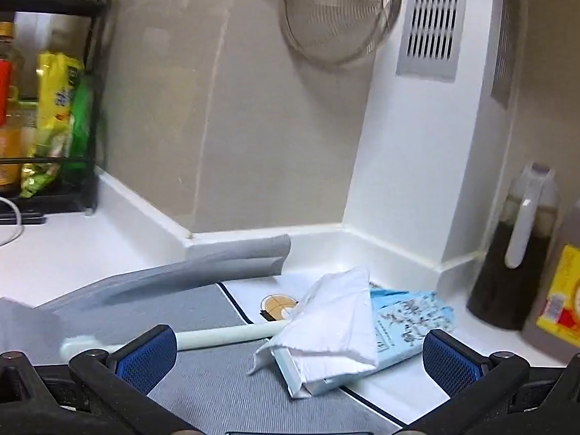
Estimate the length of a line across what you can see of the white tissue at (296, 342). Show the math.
Physical size ≈ 9.1 cm
Endpoints: (254, 360), (371, 313)
Size in the image = √((371 - 254)² + (360 - 313)²) = 126 px
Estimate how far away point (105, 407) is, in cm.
6.4
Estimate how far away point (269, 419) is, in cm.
21.6
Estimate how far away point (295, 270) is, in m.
0.44
